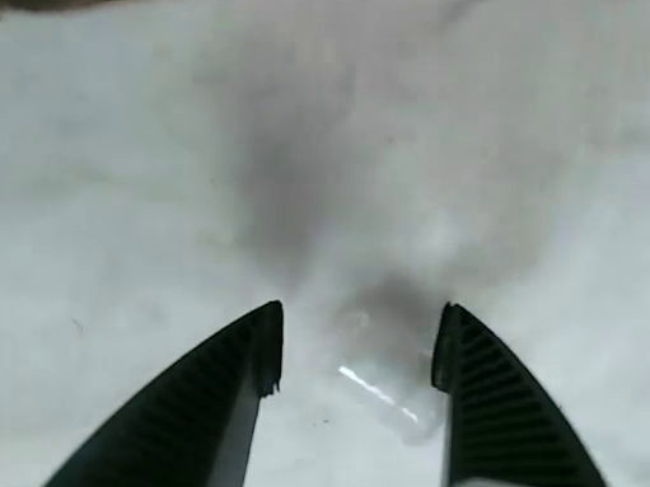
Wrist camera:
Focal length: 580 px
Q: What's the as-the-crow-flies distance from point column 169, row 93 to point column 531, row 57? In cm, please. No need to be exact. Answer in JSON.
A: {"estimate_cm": 9}
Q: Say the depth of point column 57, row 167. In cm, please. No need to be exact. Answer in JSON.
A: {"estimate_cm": 15}
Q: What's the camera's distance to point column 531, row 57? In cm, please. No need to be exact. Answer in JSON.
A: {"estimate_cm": 14}
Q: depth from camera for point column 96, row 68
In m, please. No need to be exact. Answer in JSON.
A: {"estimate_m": 0.14}
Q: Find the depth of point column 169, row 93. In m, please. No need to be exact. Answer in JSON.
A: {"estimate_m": 0.14}
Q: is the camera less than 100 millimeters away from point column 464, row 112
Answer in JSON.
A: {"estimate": false}
